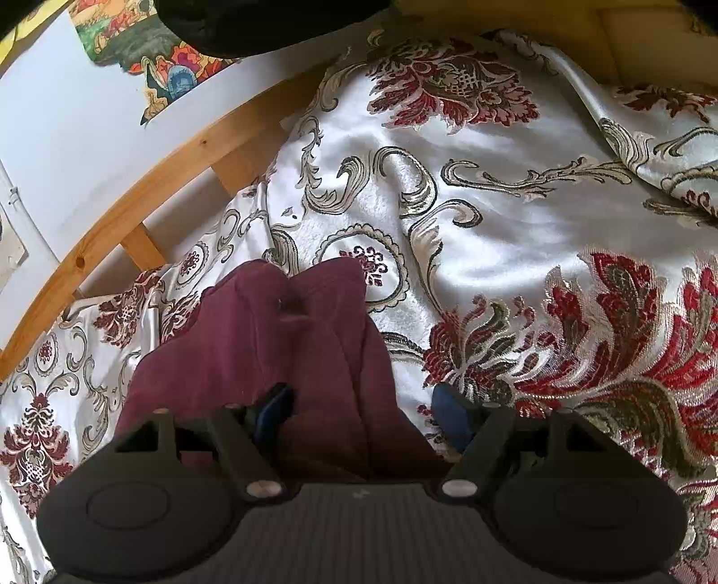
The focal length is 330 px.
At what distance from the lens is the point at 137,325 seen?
0.39m

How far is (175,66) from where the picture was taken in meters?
0.37

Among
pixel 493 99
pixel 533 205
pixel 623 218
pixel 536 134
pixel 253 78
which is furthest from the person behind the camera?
pixel 253 78

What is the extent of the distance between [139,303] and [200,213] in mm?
167

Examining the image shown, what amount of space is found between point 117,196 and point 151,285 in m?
0.20

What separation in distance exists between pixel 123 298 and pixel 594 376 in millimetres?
566

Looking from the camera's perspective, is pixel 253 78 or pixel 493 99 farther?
pixel 253 78

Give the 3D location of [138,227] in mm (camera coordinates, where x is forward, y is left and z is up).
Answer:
(415, 345, 130)

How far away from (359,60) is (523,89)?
18.6 centimetres

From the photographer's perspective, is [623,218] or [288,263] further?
[288,263]

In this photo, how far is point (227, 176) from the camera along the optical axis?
431mm

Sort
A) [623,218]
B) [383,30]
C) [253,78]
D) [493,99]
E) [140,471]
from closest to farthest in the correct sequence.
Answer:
[140,471] → [623,218] → [493,99] → [383,30] → [253,78]

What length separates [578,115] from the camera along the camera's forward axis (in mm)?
177

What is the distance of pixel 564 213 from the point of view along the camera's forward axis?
139 mm

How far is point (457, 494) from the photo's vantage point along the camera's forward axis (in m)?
0.06

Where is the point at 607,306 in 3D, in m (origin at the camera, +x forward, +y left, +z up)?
(0.096, -0.088, 0.002)

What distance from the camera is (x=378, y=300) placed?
213mm

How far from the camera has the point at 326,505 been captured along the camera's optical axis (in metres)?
0.06

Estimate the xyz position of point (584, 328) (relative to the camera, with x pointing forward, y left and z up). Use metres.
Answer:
(0.105, -0.083, -0.006)

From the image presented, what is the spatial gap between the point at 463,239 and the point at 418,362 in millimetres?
69

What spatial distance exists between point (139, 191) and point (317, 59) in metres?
0.35

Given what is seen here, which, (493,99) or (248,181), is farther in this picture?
(248,181)

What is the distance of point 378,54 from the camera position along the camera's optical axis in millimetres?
280
